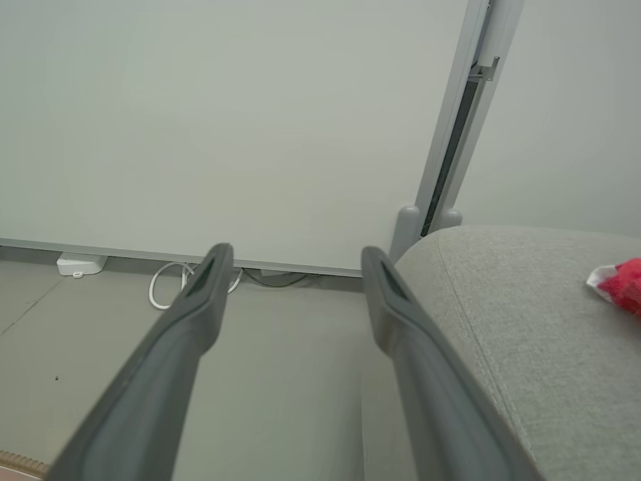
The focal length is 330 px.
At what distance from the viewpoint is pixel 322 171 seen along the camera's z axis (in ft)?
1.949

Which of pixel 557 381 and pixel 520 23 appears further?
pixel 520 23

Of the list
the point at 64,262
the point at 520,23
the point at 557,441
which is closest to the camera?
the point at 557,441

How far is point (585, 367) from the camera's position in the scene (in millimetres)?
194

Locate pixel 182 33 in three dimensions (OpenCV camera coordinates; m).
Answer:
(-0.210, -0.315, 0.476)

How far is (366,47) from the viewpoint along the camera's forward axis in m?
0.490

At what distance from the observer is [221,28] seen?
1.554ft

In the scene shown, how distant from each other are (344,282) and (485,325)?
567mm

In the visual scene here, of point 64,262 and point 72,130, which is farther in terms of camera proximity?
point 64,262

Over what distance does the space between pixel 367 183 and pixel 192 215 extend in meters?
0.349

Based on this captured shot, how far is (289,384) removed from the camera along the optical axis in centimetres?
55.5

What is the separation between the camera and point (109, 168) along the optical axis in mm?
587

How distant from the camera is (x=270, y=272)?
30.89 inches

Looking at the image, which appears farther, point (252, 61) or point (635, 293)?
point (252, 61)

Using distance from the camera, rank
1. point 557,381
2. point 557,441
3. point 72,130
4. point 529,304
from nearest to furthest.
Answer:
1. point 557,441
2. point 557,381
3. point 529,304
4. point 72,130

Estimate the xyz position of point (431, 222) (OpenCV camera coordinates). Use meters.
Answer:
(0.217, -0.036, 0.660)

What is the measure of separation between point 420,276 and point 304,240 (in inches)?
14.71

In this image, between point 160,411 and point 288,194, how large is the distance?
57.1 centimetres

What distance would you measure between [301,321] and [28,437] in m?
0.469

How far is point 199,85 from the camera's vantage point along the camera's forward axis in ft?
1.692

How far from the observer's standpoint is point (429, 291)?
0.299m

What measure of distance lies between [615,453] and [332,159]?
1.665 feet

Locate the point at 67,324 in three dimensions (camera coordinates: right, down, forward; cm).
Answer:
(-49.3, 16.4, 59.7)
